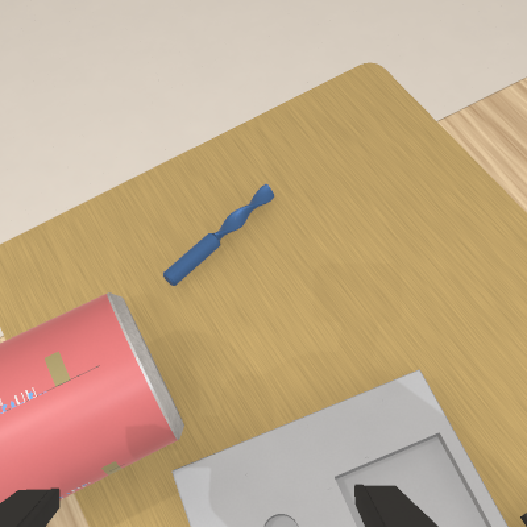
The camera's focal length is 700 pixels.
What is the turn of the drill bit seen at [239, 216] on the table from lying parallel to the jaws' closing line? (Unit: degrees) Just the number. 45
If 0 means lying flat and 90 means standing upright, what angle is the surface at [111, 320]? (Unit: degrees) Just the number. 13
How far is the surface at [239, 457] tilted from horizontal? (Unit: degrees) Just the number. 0
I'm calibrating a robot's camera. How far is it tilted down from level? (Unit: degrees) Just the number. 59
